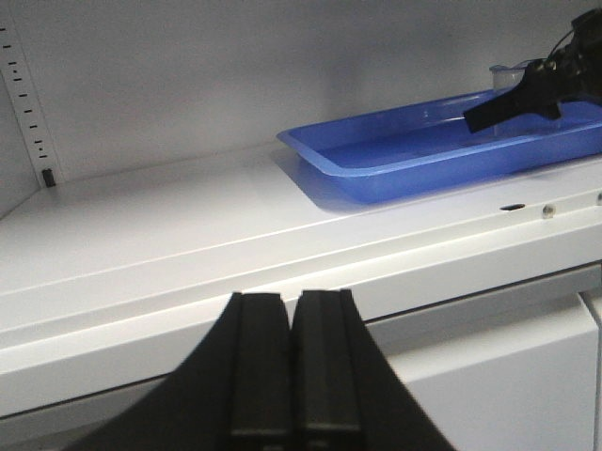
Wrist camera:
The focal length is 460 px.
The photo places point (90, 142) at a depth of 62.2 centimetres.
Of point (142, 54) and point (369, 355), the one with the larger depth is point (142, 54).
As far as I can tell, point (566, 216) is 29.3 centimetres from the camera.
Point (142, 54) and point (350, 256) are 46.4 centimetres apart.
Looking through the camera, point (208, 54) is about 62.6 centimetres away.
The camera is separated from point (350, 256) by 27.3 centimetres.
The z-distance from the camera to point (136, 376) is 23.8 centimetres.
